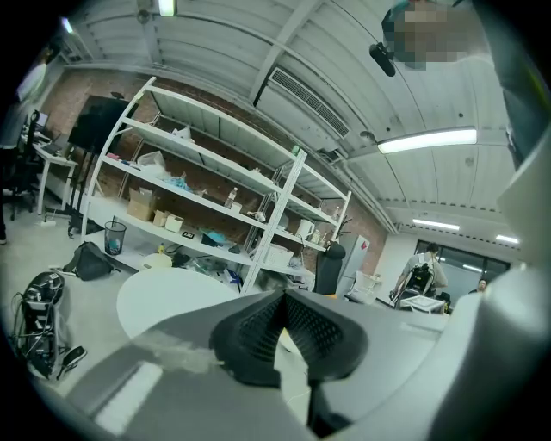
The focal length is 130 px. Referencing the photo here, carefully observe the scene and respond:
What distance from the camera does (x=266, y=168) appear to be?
6.020 feet

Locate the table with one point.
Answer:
(164, 296)

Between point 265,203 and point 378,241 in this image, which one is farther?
point 378,241

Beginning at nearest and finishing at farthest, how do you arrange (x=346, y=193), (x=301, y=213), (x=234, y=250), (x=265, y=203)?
1. (x=234, y=250)
2. (x=265, y=203)
3. (x=301, y=213)
4. (x=346, y=193)

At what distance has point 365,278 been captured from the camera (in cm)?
297.6

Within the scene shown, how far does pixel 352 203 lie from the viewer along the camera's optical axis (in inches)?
111.16

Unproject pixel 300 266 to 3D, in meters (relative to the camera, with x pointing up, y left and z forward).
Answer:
(-0.681, -0.349, 1.926)

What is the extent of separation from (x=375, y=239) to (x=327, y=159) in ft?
10.30

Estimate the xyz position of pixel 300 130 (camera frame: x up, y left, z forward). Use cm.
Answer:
(138.4, -34.0, 170.1)

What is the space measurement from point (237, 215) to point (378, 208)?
3.44 metres

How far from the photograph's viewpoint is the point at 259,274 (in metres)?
1.70

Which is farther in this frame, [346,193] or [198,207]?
[346,193]

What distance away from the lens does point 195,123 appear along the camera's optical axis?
4.051 ft

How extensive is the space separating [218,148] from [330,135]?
1.59m

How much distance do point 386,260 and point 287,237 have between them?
4.67 meters

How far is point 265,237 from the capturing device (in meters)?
1.35

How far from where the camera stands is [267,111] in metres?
1.55

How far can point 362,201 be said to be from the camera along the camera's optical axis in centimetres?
294.7
